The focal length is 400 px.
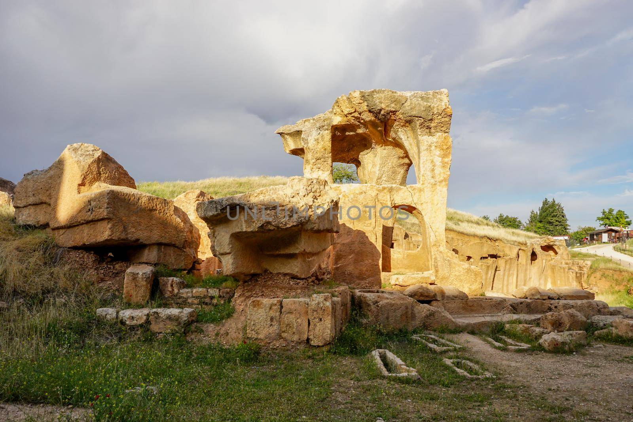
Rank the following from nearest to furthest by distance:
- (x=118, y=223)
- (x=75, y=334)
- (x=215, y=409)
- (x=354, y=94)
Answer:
1. (x=215, y=409)
2. (x=75, y=334)
3. (x=118, y=223)
4. (x=354, y=94)

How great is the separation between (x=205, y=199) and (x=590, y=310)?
9135 mm

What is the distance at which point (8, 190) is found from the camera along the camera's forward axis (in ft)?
41.3

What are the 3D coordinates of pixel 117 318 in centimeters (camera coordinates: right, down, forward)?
(-291, 157, 584)

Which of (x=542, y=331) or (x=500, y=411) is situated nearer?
(x=500, y=411)

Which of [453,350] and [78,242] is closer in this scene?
[453,350]

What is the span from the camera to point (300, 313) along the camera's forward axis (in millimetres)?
5309

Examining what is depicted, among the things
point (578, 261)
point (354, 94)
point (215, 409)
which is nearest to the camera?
point (215, 409)

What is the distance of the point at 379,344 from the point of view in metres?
5.87

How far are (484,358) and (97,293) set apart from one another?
6.03 meters

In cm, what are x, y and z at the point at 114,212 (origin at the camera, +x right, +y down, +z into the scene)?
(-338, 3, 669)

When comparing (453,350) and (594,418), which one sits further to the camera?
(453,350)

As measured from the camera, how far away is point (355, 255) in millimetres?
9914

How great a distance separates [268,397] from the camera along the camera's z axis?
150 inches

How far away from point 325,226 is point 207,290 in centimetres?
219

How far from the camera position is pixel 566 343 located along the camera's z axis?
621 cm

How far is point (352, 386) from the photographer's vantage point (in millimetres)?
4227

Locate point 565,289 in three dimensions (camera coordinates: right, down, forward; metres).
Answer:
(6.76, 2.13, 10.86)

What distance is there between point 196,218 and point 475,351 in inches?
247

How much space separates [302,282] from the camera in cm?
642

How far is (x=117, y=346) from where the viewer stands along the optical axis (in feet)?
17.1

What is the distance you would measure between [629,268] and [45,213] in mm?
24540

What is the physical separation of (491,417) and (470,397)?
1.68ft
